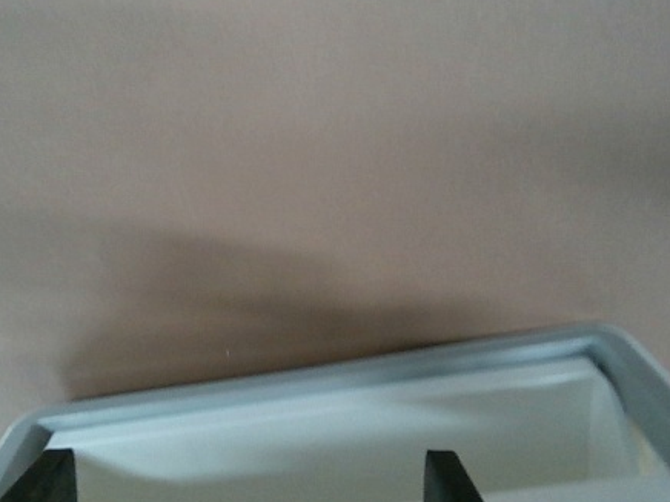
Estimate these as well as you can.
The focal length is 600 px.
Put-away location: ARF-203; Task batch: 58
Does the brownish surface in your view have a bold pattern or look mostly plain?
It looks mostly plain, with no bold pattern.

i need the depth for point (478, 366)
About 26.9 centimetres

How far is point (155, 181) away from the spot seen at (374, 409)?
About 13.7 centimetres

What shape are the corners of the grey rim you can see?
Rounded

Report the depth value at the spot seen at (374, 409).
About 26.7 centimetres

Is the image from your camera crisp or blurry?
Slightly blurry

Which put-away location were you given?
The put-away location is ARF-203.

